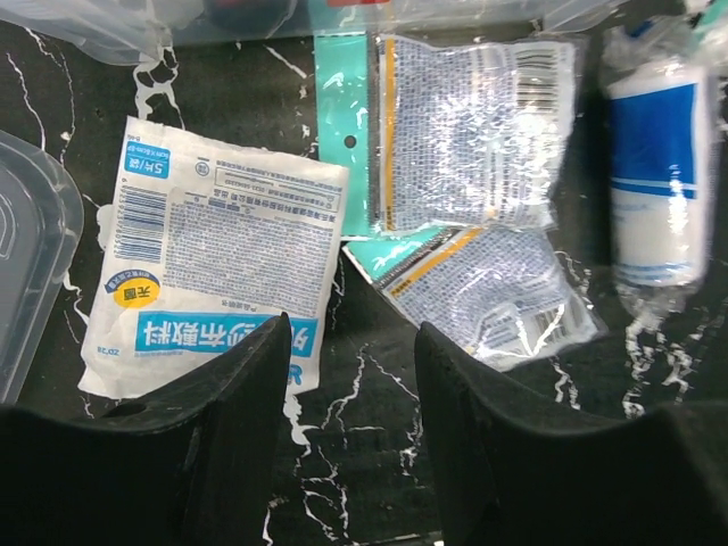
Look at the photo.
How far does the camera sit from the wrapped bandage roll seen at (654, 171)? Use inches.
6.4 inches

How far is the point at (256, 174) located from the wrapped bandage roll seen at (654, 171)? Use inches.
5.7 inches

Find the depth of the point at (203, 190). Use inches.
6.4 inches

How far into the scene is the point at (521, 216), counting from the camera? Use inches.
6.9 inches

